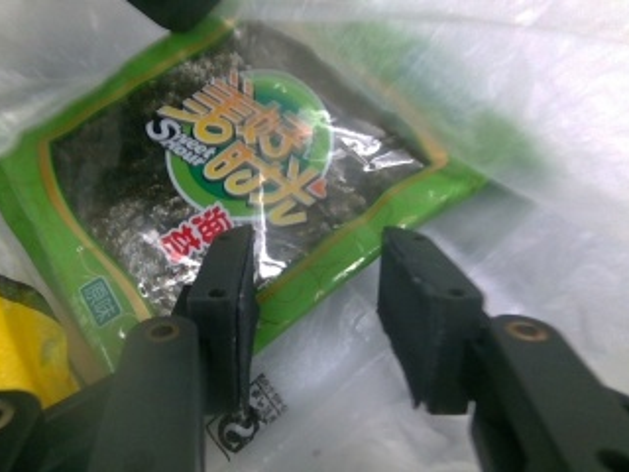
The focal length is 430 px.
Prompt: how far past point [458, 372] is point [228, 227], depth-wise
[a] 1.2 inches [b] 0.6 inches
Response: [a]

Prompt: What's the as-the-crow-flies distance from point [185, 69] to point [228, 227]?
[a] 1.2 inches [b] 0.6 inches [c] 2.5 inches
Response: [c]

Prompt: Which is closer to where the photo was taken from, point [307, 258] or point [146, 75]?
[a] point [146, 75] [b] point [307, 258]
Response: [b]

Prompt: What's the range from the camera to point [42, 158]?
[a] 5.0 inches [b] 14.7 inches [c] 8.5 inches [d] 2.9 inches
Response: [a]

